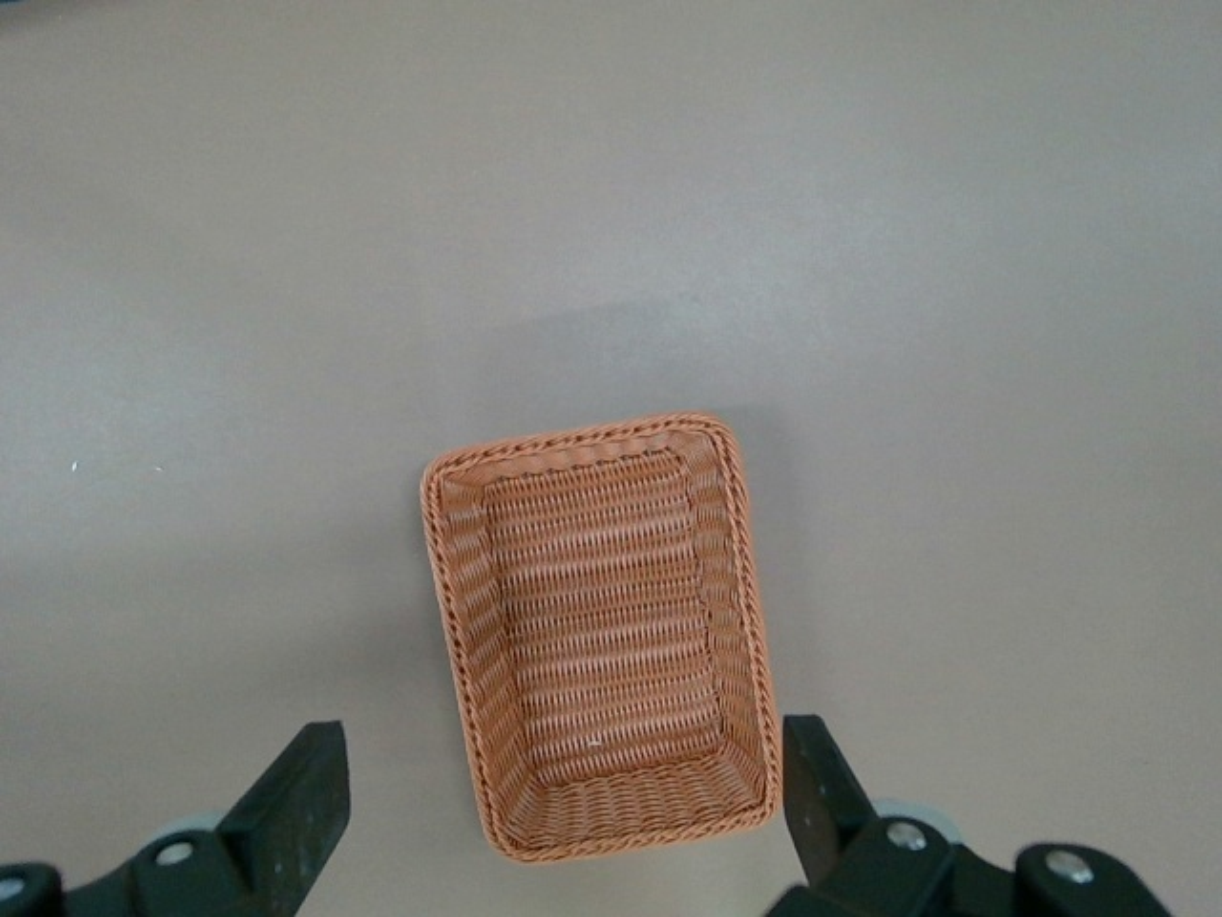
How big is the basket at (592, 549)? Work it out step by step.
Actual size: about 32.8 cm
Edges: (573, 431), (640, 846)
Size in pixels = sqrt((640 - 573)^2 + (846 - 431)^2) = 420 px
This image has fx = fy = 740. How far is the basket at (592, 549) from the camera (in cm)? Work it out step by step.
Distance = focal length * actual size / size in pixels = 740 * 32.8 / 420 = 57.8 cm
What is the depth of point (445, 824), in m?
0.65
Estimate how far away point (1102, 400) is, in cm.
61.0
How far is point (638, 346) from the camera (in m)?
0.61
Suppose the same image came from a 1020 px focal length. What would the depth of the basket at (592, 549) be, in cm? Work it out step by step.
Distance = focal length * actual size / size in pixels = 1020 * 32.8 / 420 = 79.7 cm
